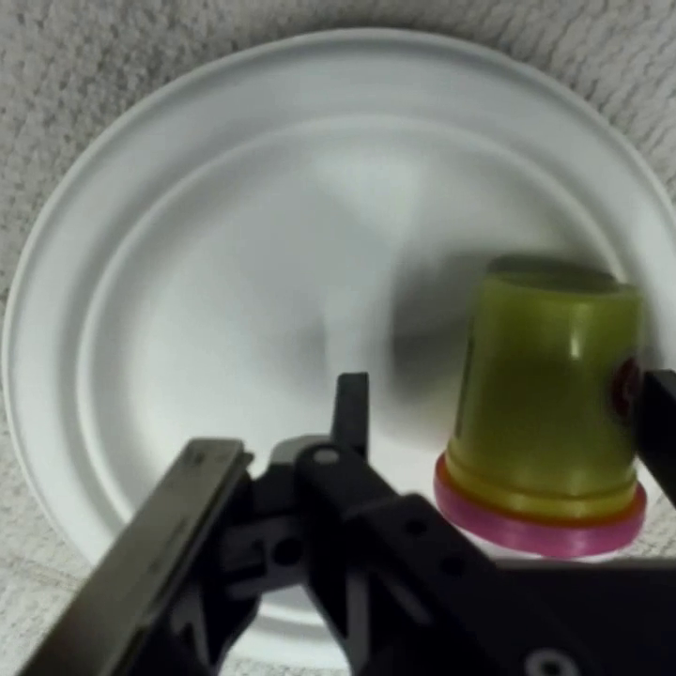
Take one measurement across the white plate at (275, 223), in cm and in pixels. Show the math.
Real size ≈ 16.0 cm
Opposite edges: (4, 337), (670, 204)
Size in the image = √((670 - 4)² + (337 - 204)²) = 679 px
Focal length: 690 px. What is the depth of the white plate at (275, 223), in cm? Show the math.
Distance = focal length × real size / size in the image = 690 × 16.0 / 679 = 16.3 cm
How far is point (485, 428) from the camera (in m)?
0.16
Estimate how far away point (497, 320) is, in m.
0.15
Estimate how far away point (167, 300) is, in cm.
17.1
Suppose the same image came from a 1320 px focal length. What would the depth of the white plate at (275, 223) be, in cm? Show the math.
Distance = focal length × real size / size in the image = 1320 × 16.0 / 679 = 31.1 cm
